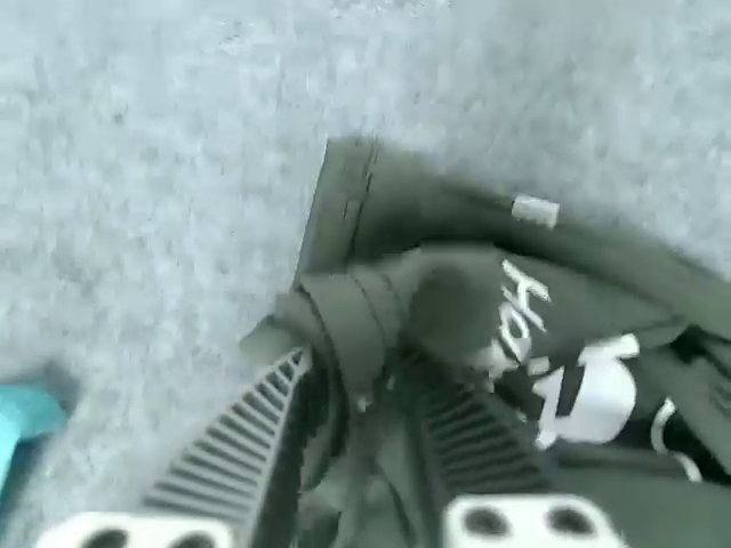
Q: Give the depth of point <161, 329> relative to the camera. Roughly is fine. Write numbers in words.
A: twenty centimetres
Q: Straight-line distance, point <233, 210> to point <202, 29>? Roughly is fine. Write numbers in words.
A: eight centimetres
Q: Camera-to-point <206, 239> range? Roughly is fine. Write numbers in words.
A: twenty centimetres
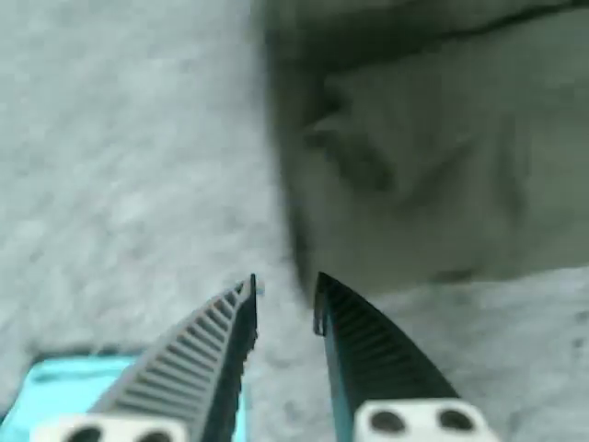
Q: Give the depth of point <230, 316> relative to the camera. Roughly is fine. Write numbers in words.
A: eleven centimetres
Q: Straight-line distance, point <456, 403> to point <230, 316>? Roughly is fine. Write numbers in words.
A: six centimetres
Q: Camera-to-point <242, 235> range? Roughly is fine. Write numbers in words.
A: twenty centimetres
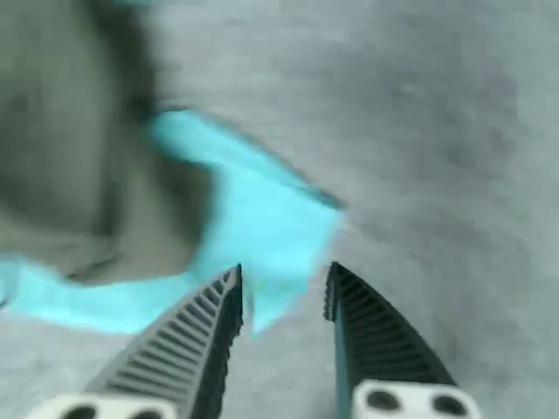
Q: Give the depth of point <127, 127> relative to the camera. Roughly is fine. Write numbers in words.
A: nineteen centimetres
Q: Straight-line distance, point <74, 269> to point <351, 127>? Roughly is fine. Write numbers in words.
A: sixteen centimetres
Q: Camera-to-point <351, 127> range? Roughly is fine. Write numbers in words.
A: twenty-two centimetres
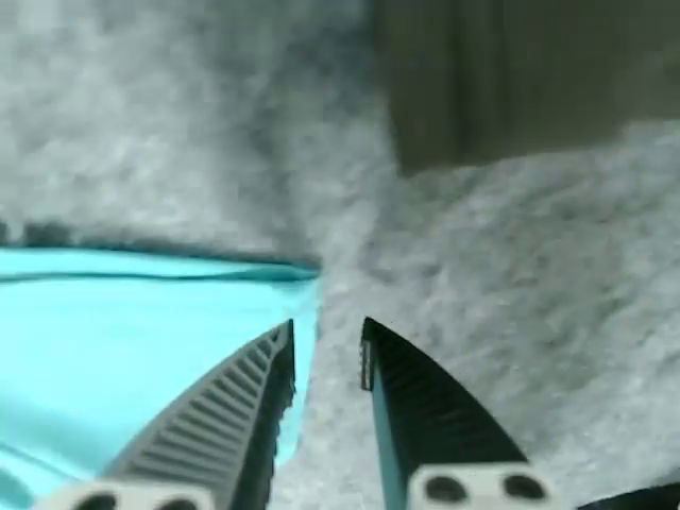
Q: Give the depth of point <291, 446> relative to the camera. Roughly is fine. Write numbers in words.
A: seventeen centimetres
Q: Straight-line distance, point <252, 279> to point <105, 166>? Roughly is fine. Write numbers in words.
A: five centimetres
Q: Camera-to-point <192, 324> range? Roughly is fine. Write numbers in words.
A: fourteen centimetres
